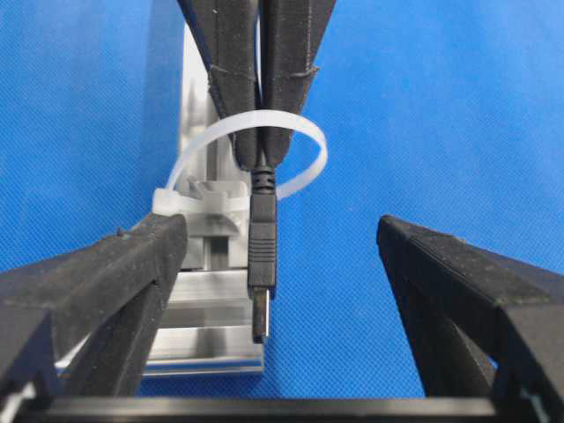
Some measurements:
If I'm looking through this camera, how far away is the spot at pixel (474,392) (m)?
About 0.11 meters from the camera.

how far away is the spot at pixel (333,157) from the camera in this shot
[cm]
It's about 23 centimeters away.

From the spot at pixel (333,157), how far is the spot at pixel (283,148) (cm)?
Somewhere around 8 centimeters.

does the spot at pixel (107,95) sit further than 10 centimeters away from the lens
yes

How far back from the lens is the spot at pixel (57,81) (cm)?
Depth: 25 centimeters.

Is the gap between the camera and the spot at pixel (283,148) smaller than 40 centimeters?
yes

